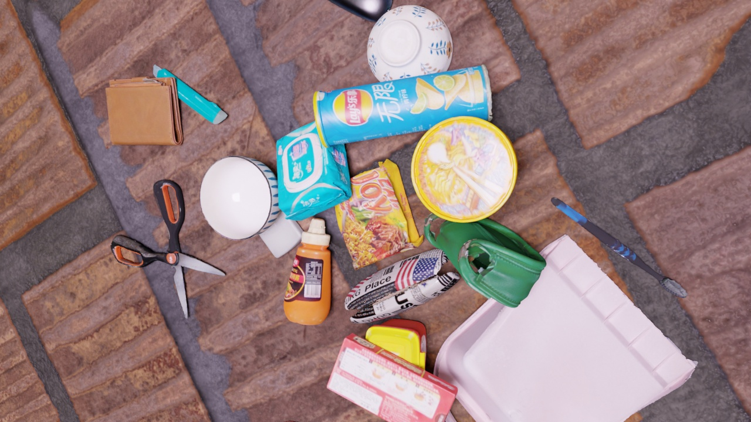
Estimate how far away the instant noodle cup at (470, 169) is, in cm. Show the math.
Edges: (411, 169), (517, 169)
Actual span parallel to the image plane: about 12.8 cm
Span in the image = 517 - 411 = 106 px
Focal length: about 540 px
Depth = focal length * actual span / span in the image = 540 * 12.8 / 106 = 65.2 cm
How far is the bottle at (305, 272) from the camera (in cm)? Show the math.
Edges: (313, 217), (305, 325)
Actual span parallel to the image plane: about 15.4 cm
Span in the image = sqrt((313 - 305)^2 + (325 - 217)^2) = 108 px
Depth = focal length * actual span / span in the image = 540 * 15.4 / 108 = 77.0 cm
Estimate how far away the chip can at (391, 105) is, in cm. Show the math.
Edges: (314, 121), (492, 93)
Actual span parallel to the image plane: about 22.2 cm
Span in the image = sqrt((492 - 314)^2 + (121 - 93)^2) = 180 px
Depth = focal length * actual span / span in the image = 540 * 22.2 / 180 = 66.6 cm
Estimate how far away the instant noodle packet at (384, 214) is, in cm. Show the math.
Edges: (360, 173), (389, 256)
Actual span parallel to the image plane: about 12.0 cm
Span in the image = sqrt((389 - 360)^2 + (256 - 173)^2) = 88 px
Depth = focal length * actual span / span in the image = 540 * 12.0 / 88 = 73.6 cm
